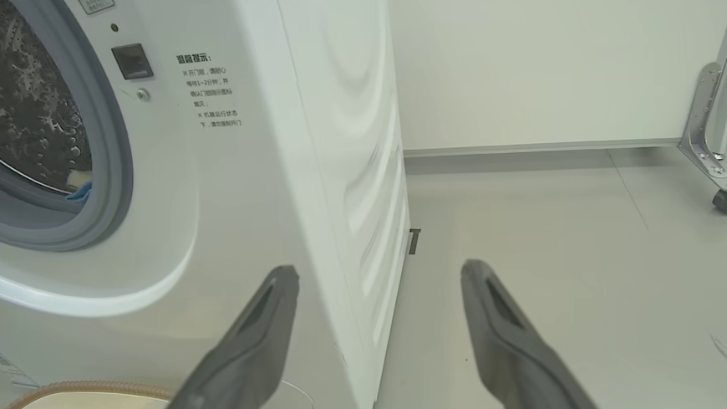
**Question:** Tell me the distance between the white panel seen at (x=557, y=31) and the spot at (x=436, y=112).
**Answer:** 28.1 cm

**Question:** Please estimate how far the spot at (x=239, y=406) lies from the spot at (x=267, y=43).
**Answer:** 23.2 cm

**Question:** how far is the spot at (x=488, y=155) from the spot at (x=508, y=209) in real life
**Answer:** 24.2 cm

